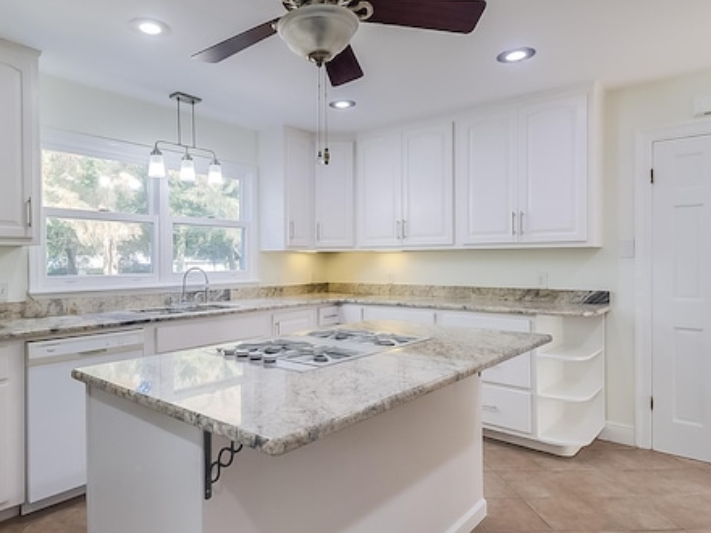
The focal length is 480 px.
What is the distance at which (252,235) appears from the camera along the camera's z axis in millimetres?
4170

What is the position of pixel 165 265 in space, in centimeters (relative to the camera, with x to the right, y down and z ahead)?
(-144, -1, 347)

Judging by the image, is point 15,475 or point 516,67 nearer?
point 15,475

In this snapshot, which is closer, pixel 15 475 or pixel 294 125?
pixel 15 475

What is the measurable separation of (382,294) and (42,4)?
336 centimetres

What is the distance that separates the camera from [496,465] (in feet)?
10.00

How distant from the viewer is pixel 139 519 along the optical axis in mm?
1305

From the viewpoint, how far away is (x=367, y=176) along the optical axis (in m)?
4.34

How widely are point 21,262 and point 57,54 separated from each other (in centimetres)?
120

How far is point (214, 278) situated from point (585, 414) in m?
2.90

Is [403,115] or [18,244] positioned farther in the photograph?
[403,115]

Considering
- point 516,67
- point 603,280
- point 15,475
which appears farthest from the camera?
point 603,280

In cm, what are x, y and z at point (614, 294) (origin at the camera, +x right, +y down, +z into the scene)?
(177, 20, 351)

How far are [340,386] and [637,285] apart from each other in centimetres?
288

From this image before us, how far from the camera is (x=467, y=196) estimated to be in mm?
3812

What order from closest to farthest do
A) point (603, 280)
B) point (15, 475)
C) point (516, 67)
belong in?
point (15, 475) → point (516, 67) → point (603, 280)

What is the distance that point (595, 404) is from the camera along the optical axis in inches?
136

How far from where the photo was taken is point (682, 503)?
104 inches

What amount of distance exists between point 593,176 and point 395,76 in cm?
148

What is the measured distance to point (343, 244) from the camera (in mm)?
4381

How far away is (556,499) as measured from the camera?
2.63 meters

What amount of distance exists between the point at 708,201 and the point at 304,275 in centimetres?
310

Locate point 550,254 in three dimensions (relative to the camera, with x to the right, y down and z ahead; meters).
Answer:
(1.43, -0.09, 3.75)
